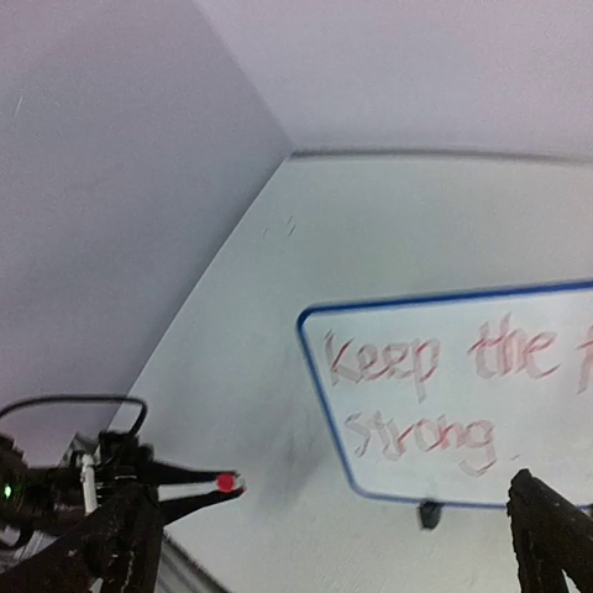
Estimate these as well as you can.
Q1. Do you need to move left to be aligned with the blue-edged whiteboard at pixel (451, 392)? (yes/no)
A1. no

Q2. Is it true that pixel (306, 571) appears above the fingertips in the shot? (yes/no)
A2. no

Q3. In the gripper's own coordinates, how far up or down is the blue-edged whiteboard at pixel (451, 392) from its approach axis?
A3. 11.3 centimetres down

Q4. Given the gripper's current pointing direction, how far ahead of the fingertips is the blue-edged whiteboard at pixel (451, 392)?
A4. ~18.6 centimetres

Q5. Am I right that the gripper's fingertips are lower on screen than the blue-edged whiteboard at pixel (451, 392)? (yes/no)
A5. yes

